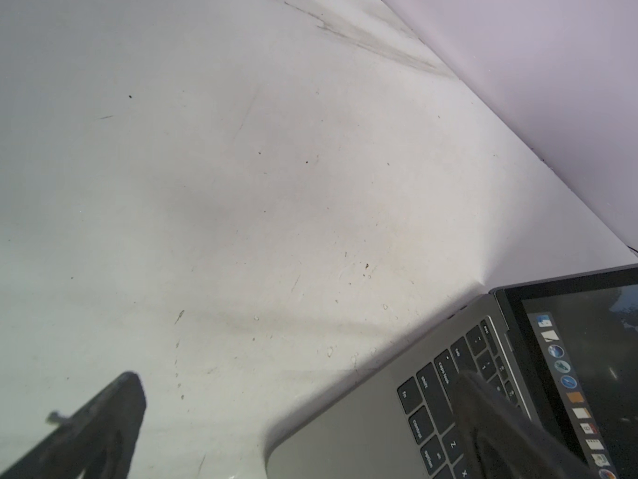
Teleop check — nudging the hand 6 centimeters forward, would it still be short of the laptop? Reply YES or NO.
YES
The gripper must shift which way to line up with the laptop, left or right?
Right
